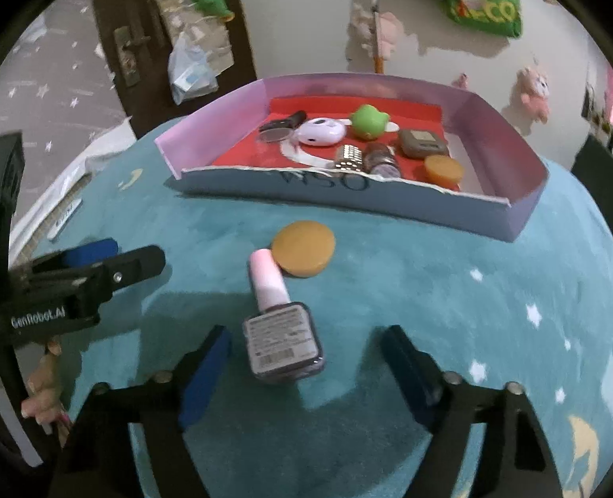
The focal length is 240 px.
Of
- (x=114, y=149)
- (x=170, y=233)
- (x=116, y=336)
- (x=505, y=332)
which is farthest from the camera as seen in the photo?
(x=114, y=149)

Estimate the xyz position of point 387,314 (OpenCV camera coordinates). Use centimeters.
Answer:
(4.4, 3.5, 12.3)

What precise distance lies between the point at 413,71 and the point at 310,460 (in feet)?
4.073

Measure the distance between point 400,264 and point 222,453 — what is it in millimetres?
148

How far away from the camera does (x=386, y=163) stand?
0.169 m

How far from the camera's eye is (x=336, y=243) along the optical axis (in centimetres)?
16.0

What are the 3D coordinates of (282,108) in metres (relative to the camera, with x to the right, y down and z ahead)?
(-0.036, -0.216, 0.328)

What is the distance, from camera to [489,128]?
0.183 meters

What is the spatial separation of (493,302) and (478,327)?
2.2 centimetres

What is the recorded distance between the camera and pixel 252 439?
0.287ft

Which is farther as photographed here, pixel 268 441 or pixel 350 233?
pixel 350 233

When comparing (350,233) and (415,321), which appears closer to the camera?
(415,321)

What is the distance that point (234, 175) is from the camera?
172 millimetres

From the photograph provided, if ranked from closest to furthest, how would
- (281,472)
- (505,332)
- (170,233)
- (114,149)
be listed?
(281,472)
(505,332)
(170,233)
(114,149)

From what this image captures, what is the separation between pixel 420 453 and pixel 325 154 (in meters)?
0.254

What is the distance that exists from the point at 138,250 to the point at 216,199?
0.095 meters

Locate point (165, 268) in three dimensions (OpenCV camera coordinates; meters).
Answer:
(-0.109, 0.014, 0.166)

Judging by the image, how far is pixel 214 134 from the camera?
249mm

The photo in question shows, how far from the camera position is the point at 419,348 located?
4.25 inches

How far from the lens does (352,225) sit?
0.169 meters

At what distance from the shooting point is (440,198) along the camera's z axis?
13.3 centimetres

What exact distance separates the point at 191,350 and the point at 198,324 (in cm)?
1.7

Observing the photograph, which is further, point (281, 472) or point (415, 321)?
point (415, 321)
